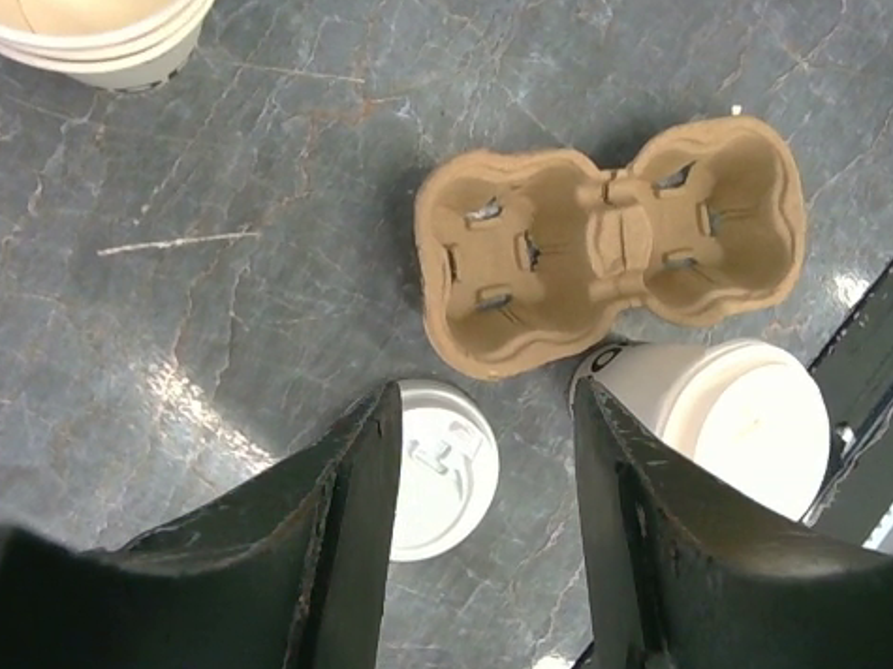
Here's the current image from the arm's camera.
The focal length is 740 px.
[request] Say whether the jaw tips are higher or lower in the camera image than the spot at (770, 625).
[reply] Higher.
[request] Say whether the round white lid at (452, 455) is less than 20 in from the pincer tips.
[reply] Yes.
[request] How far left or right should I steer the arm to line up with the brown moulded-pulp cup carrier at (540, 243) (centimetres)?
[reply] 2.6 cm to the right.
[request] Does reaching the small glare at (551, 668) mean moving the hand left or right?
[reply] Right.
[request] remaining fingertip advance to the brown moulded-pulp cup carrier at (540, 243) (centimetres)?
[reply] About 18.9 cm.
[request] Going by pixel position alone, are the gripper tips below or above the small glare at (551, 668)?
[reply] Above.
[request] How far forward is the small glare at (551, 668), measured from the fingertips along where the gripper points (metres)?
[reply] About 0.025 m.
